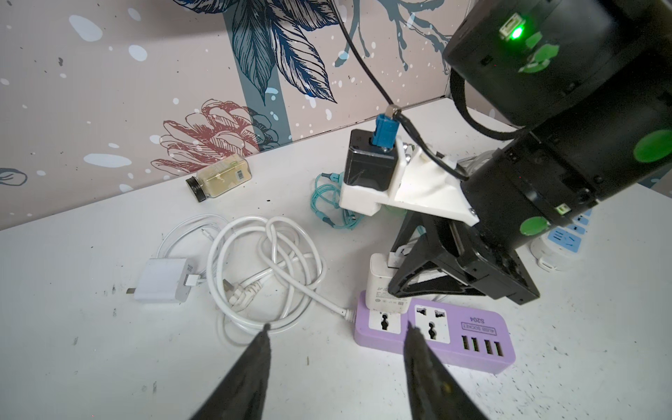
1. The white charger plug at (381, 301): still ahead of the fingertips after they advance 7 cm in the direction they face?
Yes
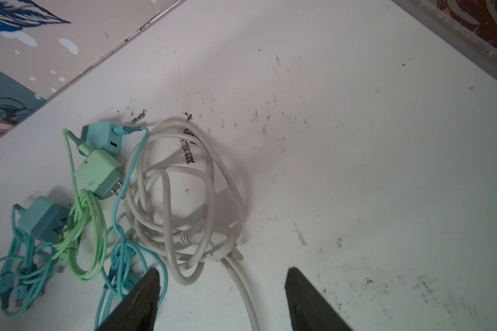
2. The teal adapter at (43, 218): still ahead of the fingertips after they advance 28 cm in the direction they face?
No
